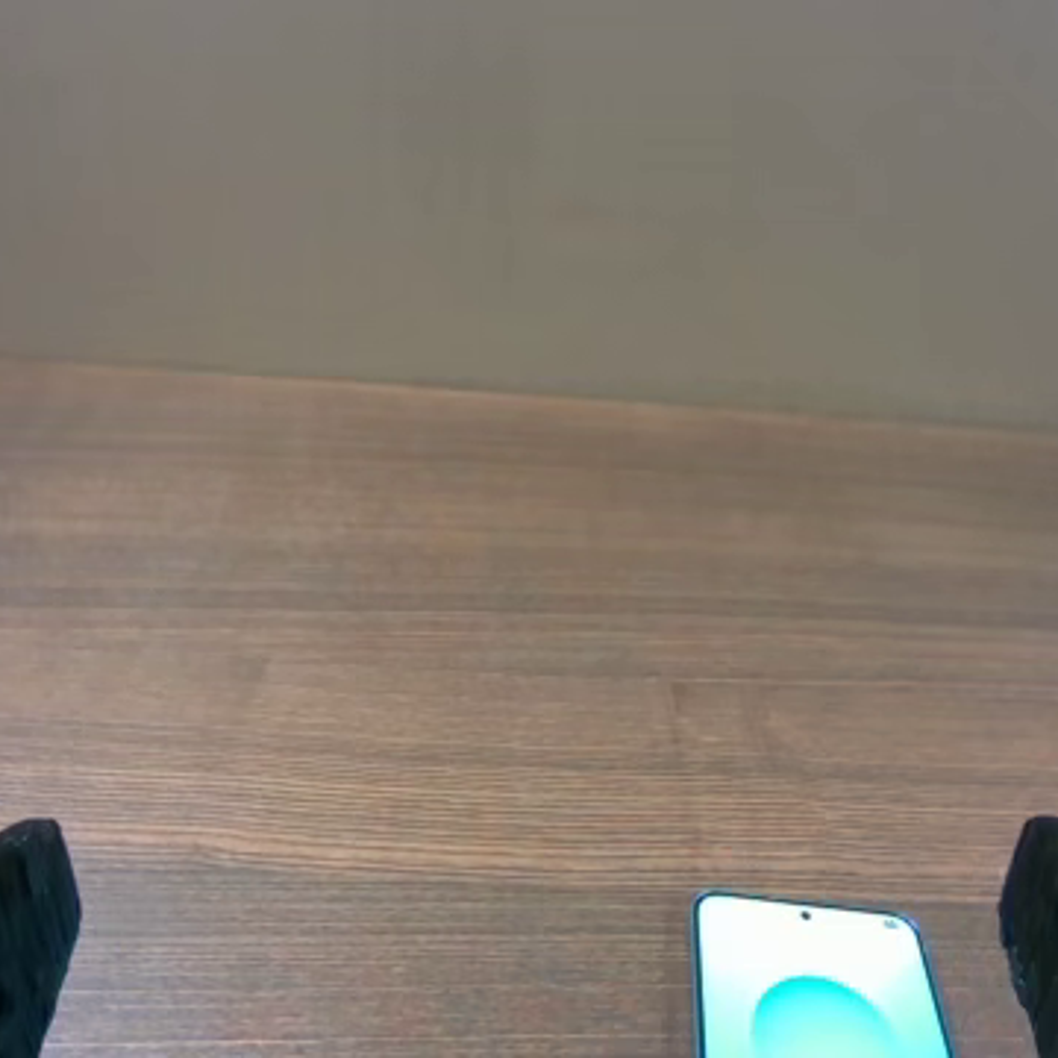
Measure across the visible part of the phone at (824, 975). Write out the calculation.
Actual size ≈ 7.0 cm
Endpoints: (695, 975), (933, 975)
Apparent size = 933 - 695 = 238 px
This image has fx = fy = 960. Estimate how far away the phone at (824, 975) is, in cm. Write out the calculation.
Distance = focal length · actual size / apparent size = 960 · 7.0 / 238 = 28.2 cm
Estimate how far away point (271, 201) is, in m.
0.56
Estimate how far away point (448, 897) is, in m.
0.29
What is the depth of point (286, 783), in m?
0.33
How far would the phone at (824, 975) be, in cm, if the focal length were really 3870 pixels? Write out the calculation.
Distance = focal length · actual size / apparent size = 3870 · 7.0 / 238 = 113.8 cm
